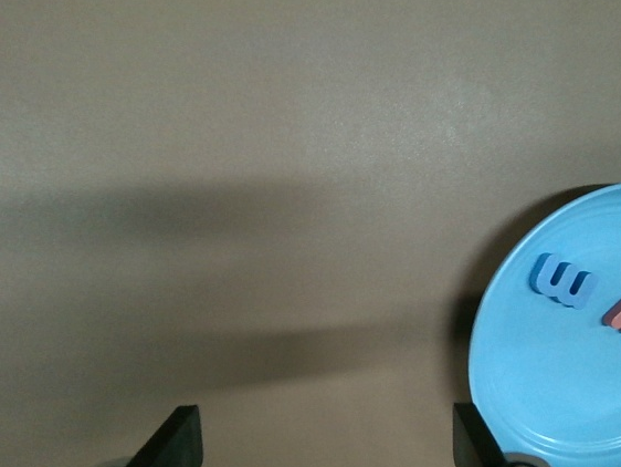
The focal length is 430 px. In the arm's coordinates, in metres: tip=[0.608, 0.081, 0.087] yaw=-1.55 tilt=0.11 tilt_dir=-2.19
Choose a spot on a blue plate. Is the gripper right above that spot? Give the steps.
Blue plate: at (572, 393)
Where the gripper would land: (322, 328)
Offset right in the picture: about 0.159 m
Offset up in the picture: about -0.050 m
Picture right, in the arm's axes = (cos(yaw), sin(yaw)) = (cos(-1.55), sin(-1.55)) = (0.021, -1.000)
Picture up, in the arm's axes = (-sin(yaw), cos(yaw)) = (1.000, 0.021)
Move = offset right * picture right + offset up * picture up = 0.159 * (0.021, -1.000) + (-0.050) * (1.000, 0.021) = (-0.047, -0.160) m
New position = tip + move = (0.608, 0.081) + (-0.047, -0.160) = (0.561, -0.079) m
Distance to move = sqrt((-0.047)^2 + (-0.160)^2) = 0.167 m
Lined up (within 0.02 m)? 0.167 >= 0.02, so no
